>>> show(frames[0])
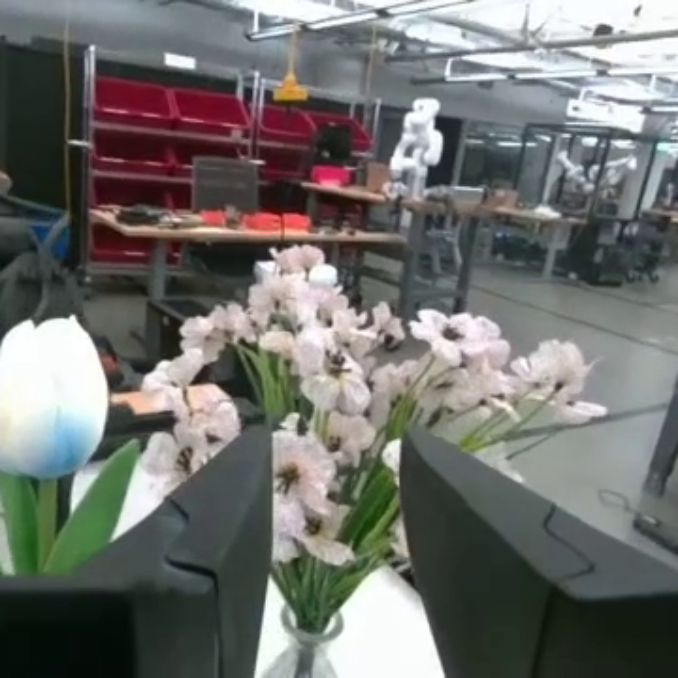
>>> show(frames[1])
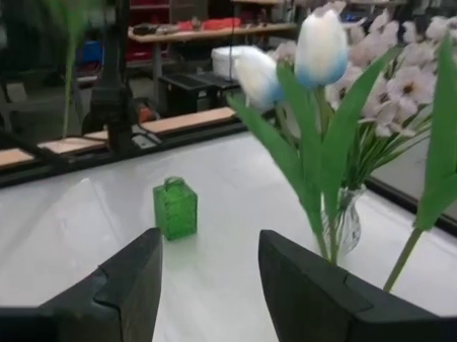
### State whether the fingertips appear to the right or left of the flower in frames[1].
Left

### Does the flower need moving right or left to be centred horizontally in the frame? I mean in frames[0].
Right

